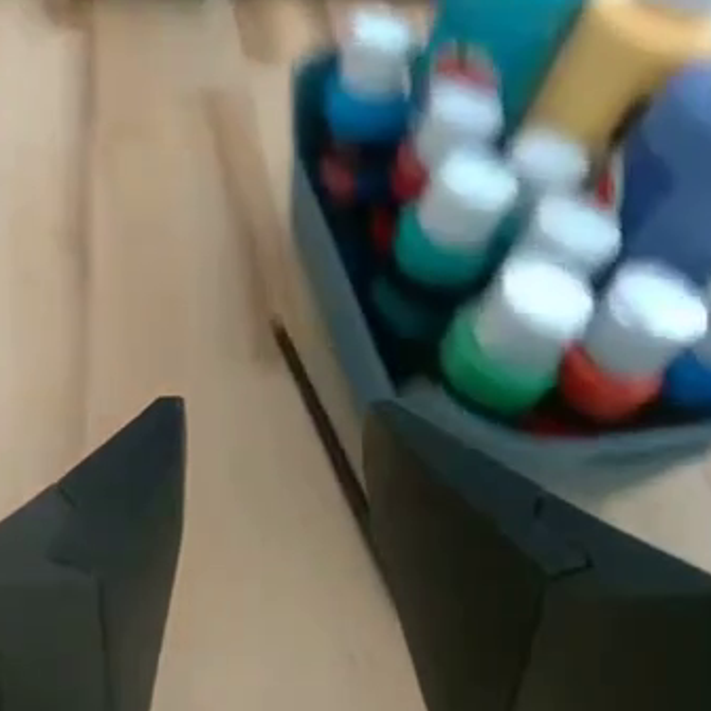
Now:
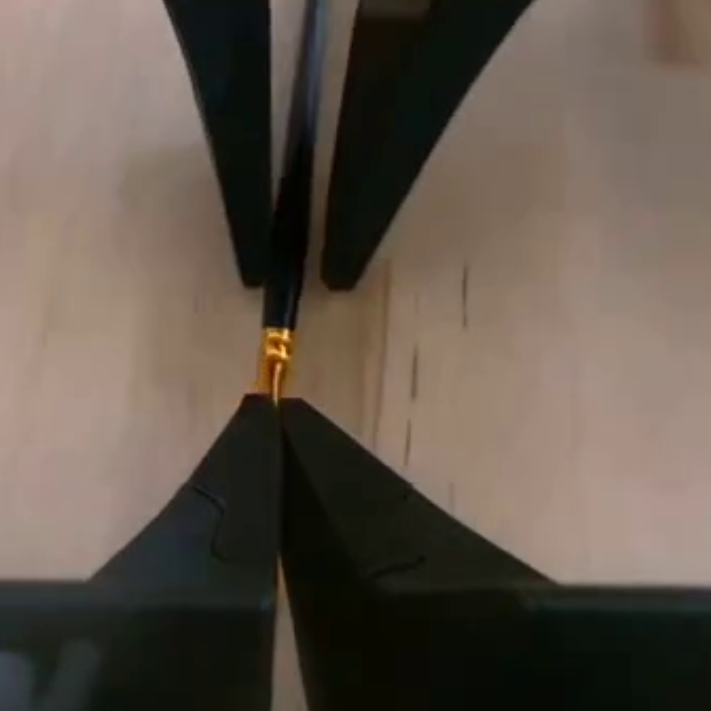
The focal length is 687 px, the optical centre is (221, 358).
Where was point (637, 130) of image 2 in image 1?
[244, 411]
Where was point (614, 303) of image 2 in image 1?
[231, 526]
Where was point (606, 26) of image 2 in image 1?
[225, 345]
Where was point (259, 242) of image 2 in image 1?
moved
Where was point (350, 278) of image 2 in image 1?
moved
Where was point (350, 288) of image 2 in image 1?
moved
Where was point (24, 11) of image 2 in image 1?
out of view
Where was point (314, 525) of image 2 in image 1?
on the gripper
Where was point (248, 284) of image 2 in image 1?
moved
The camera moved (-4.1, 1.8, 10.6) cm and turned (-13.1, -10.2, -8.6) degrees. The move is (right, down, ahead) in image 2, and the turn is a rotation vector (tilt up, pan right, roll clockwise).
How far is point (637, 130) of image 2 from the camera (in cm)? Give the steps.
Same point in image 1: (244, 411)
Lens distortion: small
Without the rotation = (244, 411) rotated by (13.1, 10.2, 8.6) degrees = (373, 265)
Parallax in x = 373 - 637 = -264 px
Pixels from centre = 373 - 221 = 152 px
Depth = (focal length · move right - pixels from centre · move ahead) / parallax = (687 · (-4.1) - 152 · 10.6) / (-264) = (-2816.7 - 1611.2) / (-264) = -4427.9 / (-264) = 16.8 cm
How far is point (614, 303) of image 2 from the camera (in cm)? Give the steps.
Same point in image 1: (231, 526)
Lens distortion: small
Without the rotation = (231, 526) rotated by (13.1, 10.2, 8.6) degrees = (339, 376)
Parallax in x = 339 - 614 = -275 px
Pixels from centre = 339 - 221 = 118 px
Depth = (focal length · move right - pixels from centre · move ahead) / parallax = (687 · (-4.1) - 118 · 10.6) / (-275) = (-2816.7 - 1250.8) / (-275) = -4067.5 / (-275) = 14.8 cm
